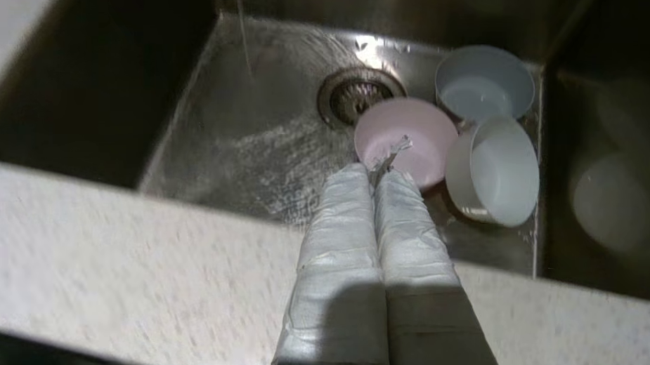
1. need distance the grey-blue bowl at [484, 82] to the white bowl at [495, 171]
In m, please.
0.149 m
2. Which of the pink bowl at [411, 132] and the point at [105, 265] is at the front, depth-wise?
the point at [105, 265]
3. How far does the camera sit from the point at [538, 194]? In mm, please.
521 mm
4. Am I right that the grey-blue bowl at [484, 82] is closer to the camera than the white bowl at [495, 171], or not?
no
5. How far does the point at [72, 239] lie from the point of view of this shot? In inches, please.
10.7 in
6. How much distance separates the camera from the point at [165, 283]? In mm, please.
259 mm
